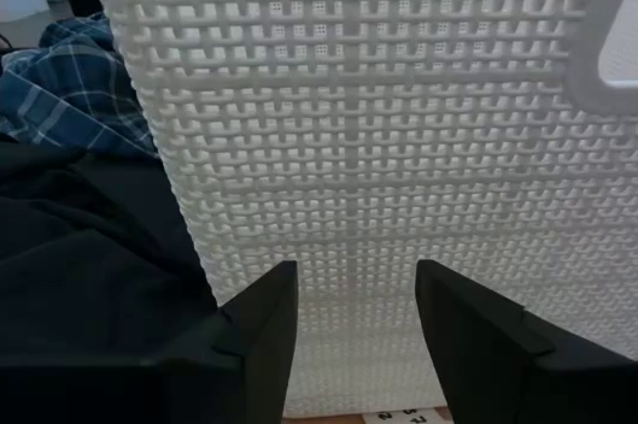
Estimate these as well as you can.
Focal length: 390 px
After spinning the image half a turn, is the black garment seen at 69,274 on the left-hand side?
Answer:
no
Would shoving the black garment seen at 69,274 rightward bring it closer to the middle of the picture?
Answer:
yes
